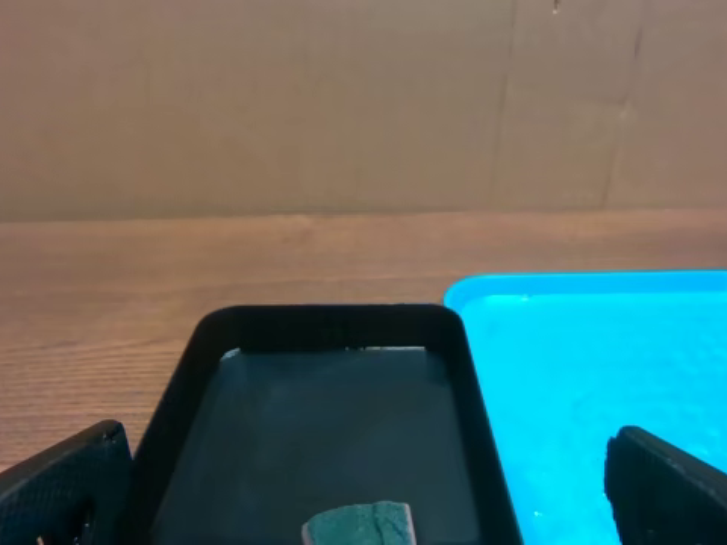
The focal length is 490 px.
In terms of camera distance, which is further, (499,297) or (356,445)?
(499,297)

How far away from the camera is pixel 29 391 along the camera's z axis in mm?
349

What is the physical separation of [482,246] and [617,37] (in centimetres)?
26.8

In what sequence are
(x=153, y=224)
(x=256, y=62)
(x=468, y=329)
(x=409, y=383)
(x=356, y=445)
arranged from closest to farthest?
(x=356, y=445) → (x=409, y=383) → (x=468, y=329) → (x=256, y=62) → (x=153, y=224)

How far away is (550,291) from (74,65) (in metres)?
0.54

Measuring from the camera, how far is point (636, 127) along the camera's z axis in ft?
1.87

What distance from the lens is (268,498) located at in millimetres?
267

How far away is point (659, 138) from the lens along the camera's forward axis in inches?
22.73

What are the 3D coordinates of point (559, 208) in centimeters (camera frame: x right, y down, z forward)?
(24.8, -8.1, 61.6)

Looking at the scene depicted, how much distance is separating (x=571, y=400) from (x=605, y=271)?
19.9cm

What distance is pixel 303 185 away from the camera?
0.59 metres

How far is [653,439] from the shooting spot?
84 millimetres

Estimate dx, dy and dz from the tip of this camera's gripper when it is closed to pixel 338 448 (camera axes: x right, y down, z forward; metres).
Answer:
(-0.015, 0.072, 0.200)

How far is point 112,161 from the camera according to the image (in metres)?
0.57

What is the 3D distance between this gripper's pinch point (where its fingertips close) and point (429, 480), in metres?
0.20

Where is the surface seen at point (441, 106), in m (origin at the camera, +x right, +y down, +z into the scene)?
(0.088, -0.186, 0.552)

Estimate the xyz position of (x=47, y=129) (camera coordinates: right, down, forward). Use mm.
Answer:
(-354, -160, 552)

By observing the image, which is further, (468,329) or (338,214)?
(338,214)

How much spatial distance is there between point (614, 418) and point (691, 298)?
18.9cm

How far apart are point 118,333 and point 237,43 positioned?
31.8 centimetres

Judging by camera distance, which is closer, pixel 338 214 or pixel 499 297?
pixel 499 297

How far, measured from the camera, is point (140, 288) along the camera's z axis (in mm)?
465

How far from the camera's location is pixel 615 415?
1.028 feet

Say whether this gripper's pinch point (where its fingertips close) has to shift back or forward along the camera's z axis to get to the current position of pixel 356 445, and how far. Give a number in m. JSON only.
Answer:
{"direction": "forward", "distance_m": 0.200}

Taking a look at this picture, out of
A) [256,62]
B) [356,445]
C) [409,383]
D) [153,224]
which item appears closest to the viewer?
[356,445]

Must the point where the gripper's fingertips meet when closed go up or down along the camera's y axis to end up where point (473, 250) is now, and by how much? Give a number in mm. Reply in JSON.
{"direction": "up", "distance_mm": 57}

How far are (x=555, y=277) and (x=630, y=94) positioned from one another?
269mm
